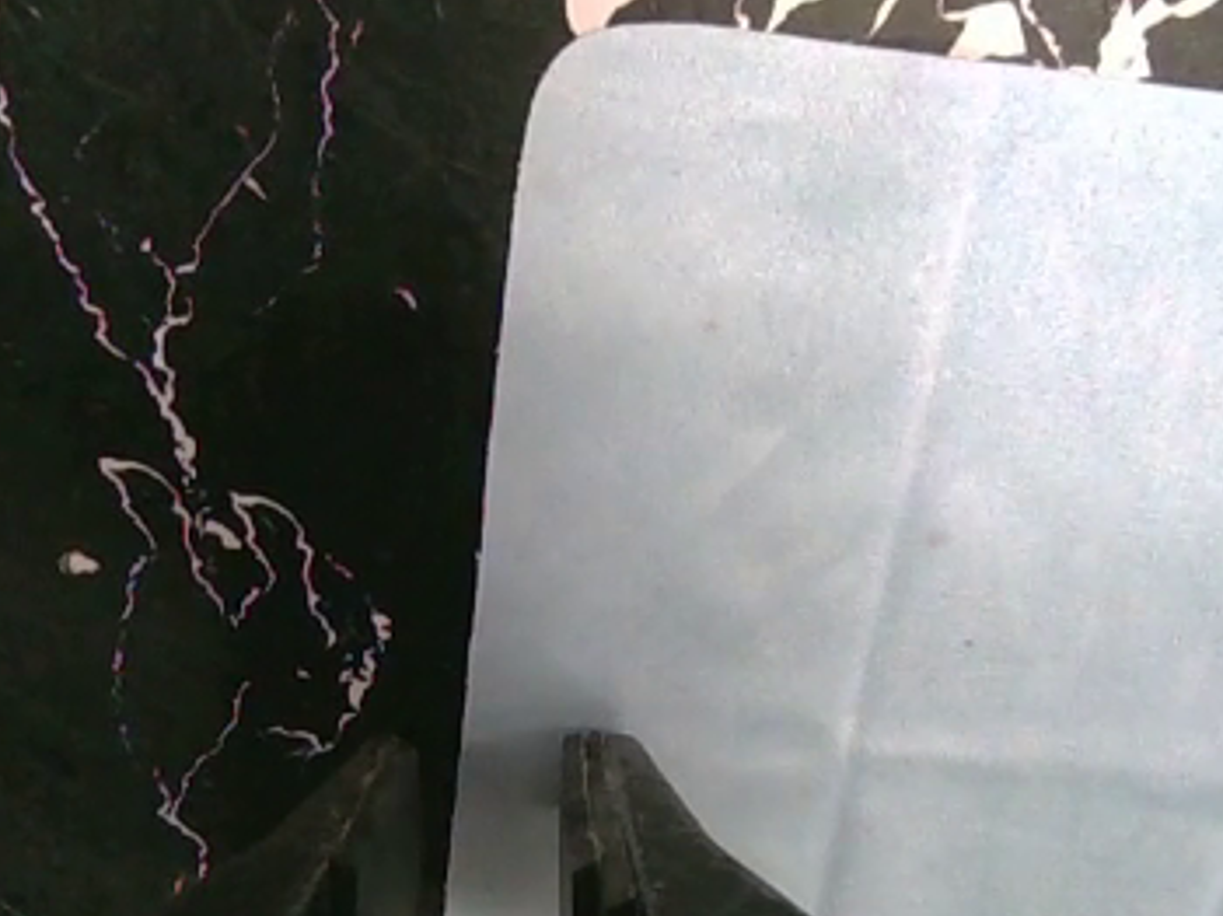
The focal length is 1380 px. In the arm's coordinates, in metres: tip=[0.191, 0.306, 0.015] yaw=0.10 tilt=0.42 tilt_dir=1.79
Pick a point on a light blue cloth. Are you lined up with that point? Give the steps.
Light blue cloth: at (1098, 512)
Spot straight below the gripper: (488, 751)
Offset right in the picture ≈ 0.061 m
Offset up in the picture ≈ 0.030 m
Picture right, in the arm's axes = (cos(yaw), sin(yaw)) = (cos(0.10), sin(0.10)) = (0.995, 0.100)
Picture up, in the arm's axes = (-sin(yaw), cos(yaw)) = (-0.100, 0.995)
Move = offset right * picture right + offset up * picture up = 0.061 * (0.995, 0.100) + 0.030 * (-0.100, 0.995) = (0.058, 0.036) m
Target = tip + move = (0.191, 0.306) + (0.058, 0.036) = (0.249, 0.342) m
Distance to move = sqrt(0.058^2 + 0.036^2) = 0.068 m
Lined up (within 0.02 m)? 0.068 >= 0.02, so no
